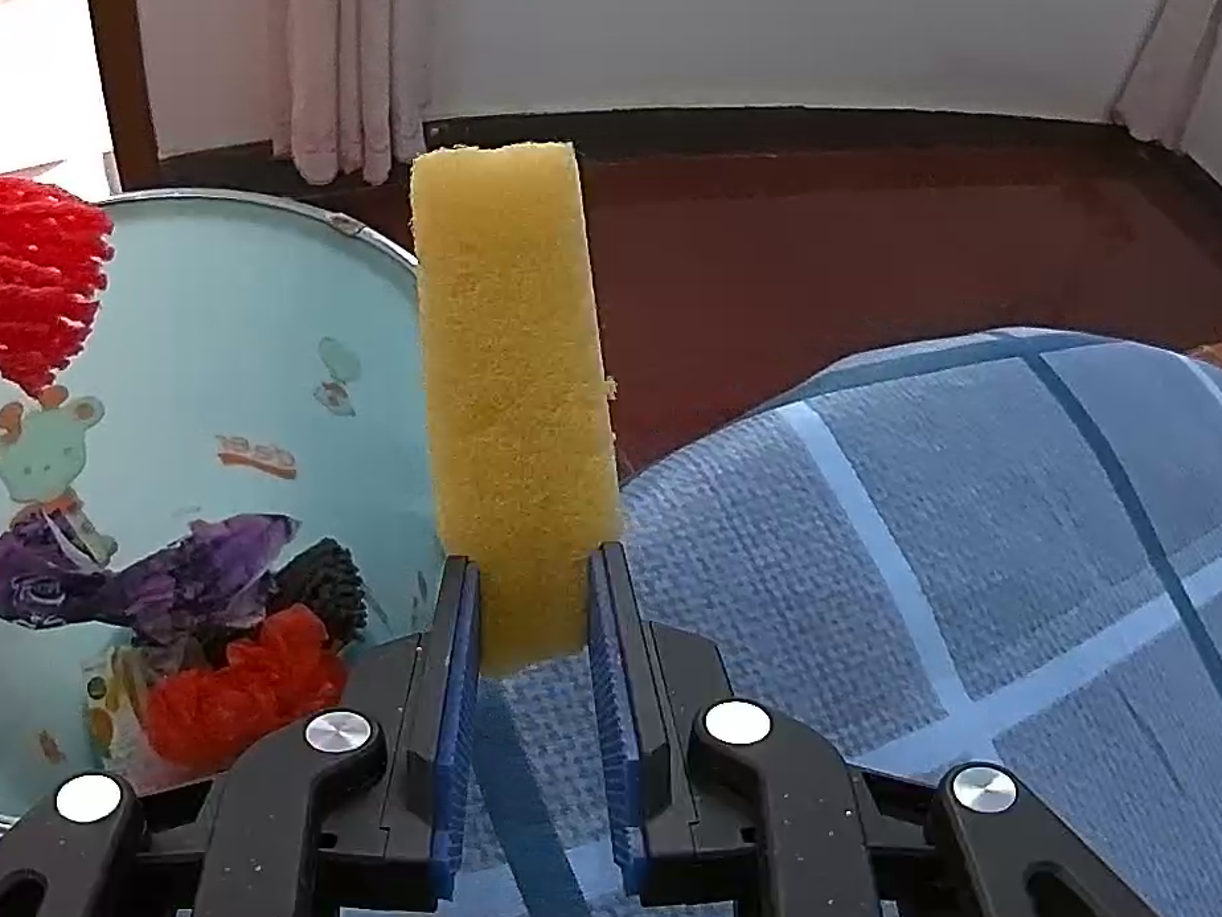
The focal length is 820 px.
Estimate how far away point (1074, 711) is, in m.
0.161
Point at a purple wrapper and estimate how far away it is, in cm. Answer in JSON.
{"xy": [135, 582], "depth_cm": 31.1}
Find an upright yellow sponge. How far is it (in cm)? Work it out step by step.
Position in the image: (515, 375)
Edges: (496, 148), (544, 662)
Span in pixels = sqrt((544 - 496)**2 + (662 - 148)**2) = 516 px
Actual span ~ 8.7 cm
Distance = focal length * actual span / span in pixels = 820 * 8.7 / 516 = 13.8 cm
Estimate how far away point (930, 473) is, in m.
0.204
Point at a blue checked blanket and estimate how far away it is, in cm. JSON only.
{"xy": [995, 536], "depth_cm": 19.2}
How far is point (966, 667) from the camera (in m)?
0.167
